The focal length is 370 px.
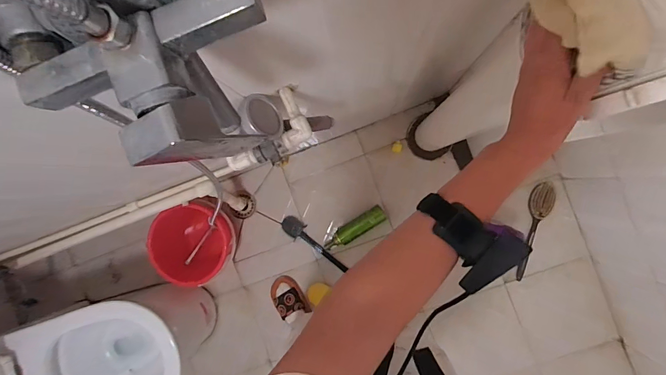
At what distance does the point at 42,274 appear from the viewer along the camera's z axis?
1282 mm

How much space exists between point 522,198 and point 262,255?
99.9 centimetres

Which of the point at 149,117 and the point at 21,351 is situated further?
the point at 21,351

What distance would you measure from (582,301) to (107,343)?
1.57m

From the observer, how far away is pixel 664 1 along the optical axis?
0.780 ft

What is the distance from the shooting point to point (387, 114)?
133.4 cm

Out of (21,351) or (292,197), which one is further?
(292,197)

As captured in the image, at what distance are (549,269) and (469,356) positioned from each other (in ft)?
1.39

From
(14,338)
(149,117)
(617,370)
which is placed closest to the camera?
(149,117)

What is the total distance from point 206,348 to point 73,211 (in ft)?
2.08

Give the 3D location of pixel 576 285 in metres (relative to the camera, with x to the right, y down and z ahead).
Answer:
(0.863, 0.348, 1.324)

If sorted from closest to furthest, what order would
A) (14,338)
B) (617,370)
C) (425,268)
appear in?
(425,268) → (14,338) → (617,370)

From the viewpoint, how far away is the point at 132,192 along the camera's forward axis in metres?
1.30

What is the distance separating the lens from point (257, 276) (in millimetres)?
1384

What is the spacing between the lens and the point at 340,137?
4.451ft

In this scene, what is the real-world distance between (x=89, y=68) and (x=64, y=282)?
4.771 feet

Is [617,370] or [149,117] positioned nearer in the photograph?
[149,117]

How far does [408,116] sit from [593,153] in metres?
0.61

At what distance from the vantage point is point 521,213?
1.41 meters

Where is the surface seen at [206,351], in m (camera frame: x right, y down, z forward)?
(-0.449, 0.582, 1.324)

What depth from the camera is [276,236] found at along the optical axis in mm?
1386

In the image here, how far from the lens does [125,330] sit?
3.814ft

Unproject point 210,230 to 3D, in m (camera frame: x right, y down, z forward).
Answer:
(-0.434, 0.153, 1.327)
